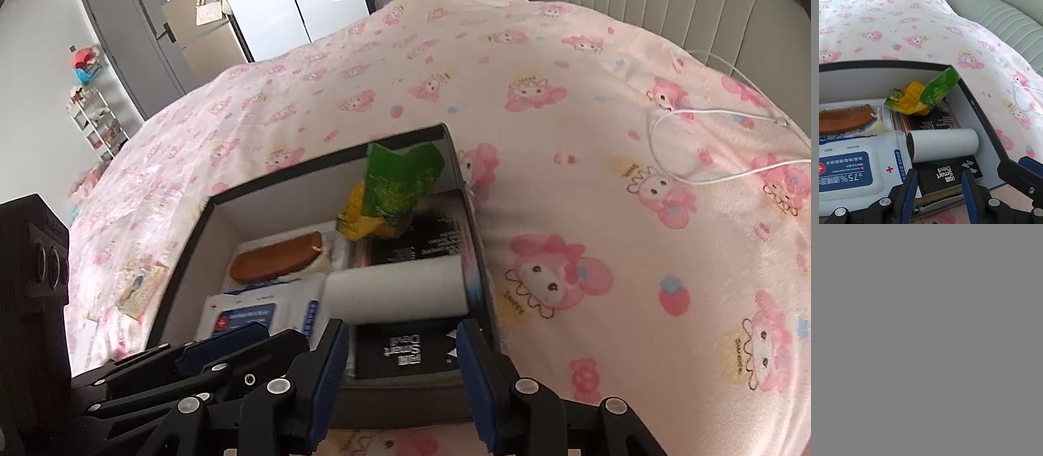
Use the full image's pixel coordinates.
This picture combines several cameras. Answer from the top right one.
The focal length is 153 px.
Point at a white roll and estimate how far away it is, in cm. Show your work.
Location: (943, 145)
Edges: (942, 129), (944, 159)
Apparent span = sqrt((944 - 942)^2 + (159 - 129)^2) = 30 px
Actual span: about 4.2 cm
Depth = focal length * actual span / apparent span = 153 * 4.2 / 30 = 21.4 cm
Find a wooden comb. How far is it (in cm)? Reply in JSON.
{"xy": [839, 119], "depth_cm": 20.3}
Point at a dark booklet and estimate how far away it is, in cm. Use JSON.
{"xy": [949, 176], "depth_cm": 21.8}
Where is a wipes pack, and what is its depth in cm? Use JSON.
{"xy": [840, 171], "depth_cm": 14.2}
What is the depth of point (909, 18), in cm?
52.2
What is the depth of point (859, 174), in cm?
14.9
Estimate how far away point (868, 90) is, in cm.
24.4
